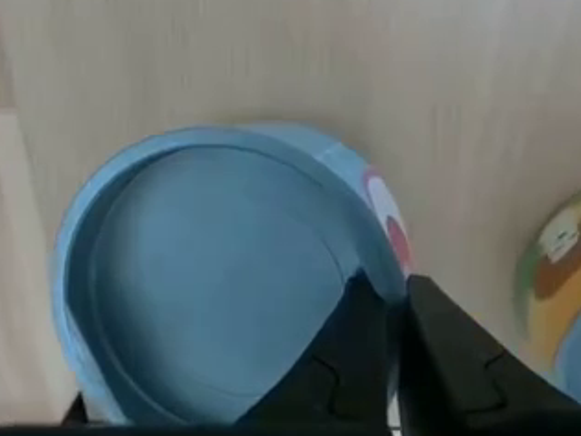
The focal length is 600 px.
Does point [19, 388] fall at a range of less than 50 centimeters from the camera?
yes
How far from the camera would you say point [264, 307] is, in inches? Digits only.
4.7
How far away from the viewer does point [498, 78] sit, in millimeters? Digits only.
128
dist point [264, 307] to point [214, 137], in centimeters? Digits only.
3.6
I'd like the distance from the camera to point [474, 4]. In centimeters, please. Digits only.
12.2
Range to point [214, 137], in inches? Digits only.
4.2
